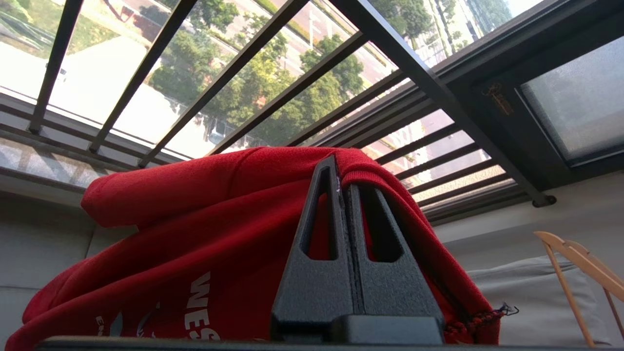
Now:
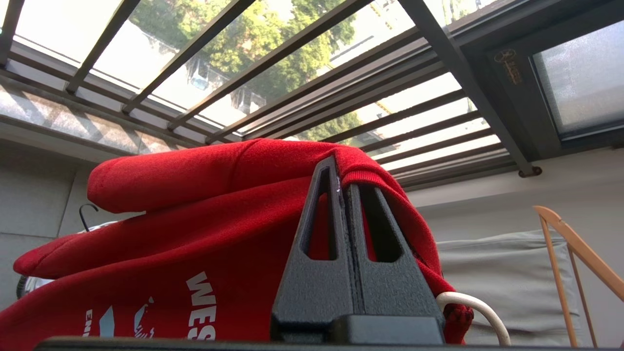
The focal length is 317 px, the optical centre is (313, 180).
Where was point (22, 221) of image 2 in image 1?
[43, 274]
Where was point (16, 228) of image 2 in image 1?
[37, 282]
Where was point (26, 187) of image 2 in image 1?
[49, 242]
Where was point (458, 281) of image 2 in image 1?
hidden
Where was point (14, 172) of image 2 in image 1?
[40, 228]
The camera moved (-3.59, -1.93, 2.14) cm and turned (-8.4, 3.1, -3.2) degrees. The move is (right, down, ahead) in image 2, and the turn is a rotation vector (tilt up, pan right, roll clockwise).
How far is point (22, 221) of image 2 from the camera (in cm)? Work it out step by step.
Match in image 1: (43, 274)
Lens distortion: small
With the camera's turn undone = (43, 274) rotated by (8.4, -3.1, 3.2) degrees = (17, 213)
Parallax in y = 213 - 221 = -8 px, too small to triangulate
Estimated depth ≈ 98.1 cm
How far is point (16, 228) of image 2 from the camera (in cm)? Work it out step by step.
Match in image 1: (37, 282)
Lens distortion: small
With the camera's turn undone = (37, 282) rotated by (8.4, -3.1, 3.2) degrees = (11, 220)
Parallax in y = 220 - 228 = -8 px, too small to triangulate
Estimated depth ≈ 96.9 cm
